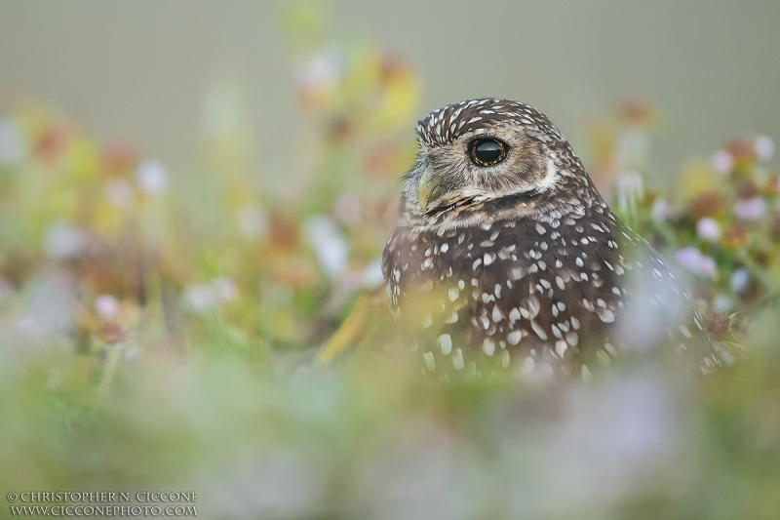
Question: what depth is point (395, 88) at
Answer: Approx. 44.8 cm

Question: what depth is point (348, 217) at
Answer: Approx. 42.9 cm

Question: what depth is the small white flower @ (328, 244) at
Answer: Approx. 40.8 cm

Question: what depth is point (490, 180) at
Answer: Approx. 32.7 cm

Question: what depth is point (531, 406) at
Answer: Approx. 20.2 cm

